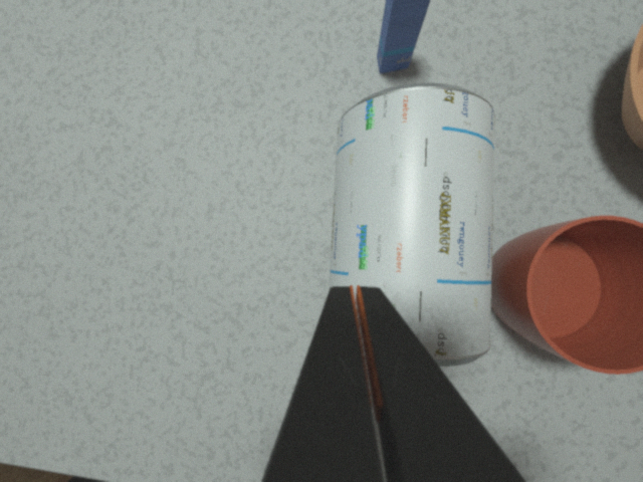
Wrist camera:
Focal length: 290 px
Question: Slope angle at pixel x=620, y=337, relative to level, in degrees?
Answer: 87

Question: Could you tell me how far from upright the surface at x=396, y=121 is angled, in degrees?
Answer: 69

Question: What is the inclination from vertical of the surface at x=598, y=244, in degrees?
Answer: 6

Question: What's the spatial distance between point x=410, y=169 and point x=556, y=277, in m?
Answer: 0.125

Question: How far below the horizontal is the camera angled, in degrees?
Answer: 84

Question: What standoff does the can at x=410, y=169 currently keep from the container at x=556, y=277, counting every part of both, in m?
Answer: 0.014

